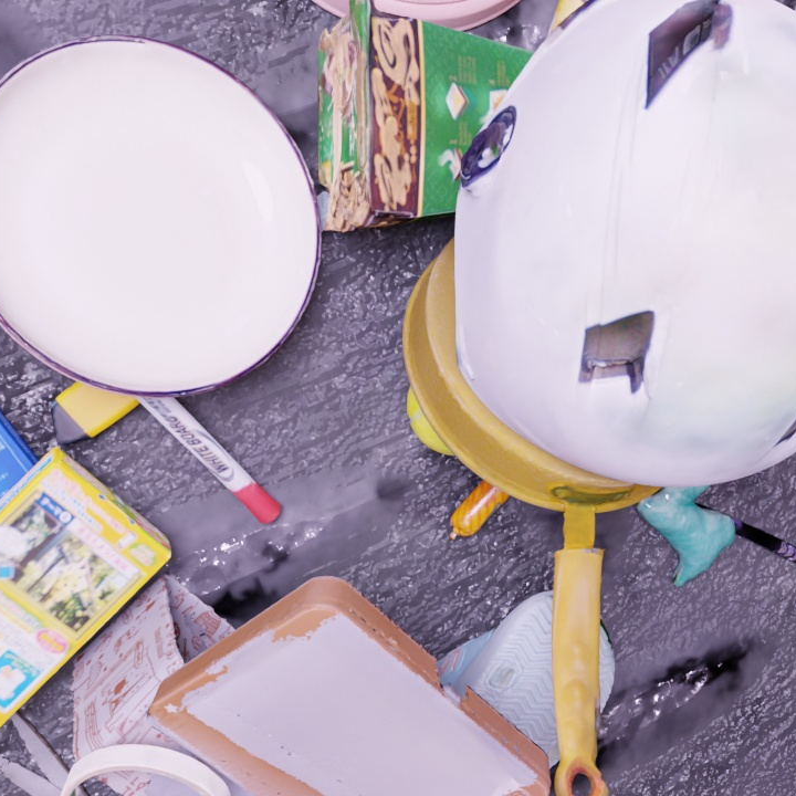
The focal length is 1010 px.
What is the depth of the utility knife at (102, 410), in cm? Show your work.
Edges: (53, 423), (323, 215)
True size parallel to the image plane ≈ 20.1 cm
Size in pixels = √((323 − 53)² + (423 − 215)²) = 341 px
Distance = focal length × true size / size in pixels = 1010 × 20.1 / 341 = 59.5 cm
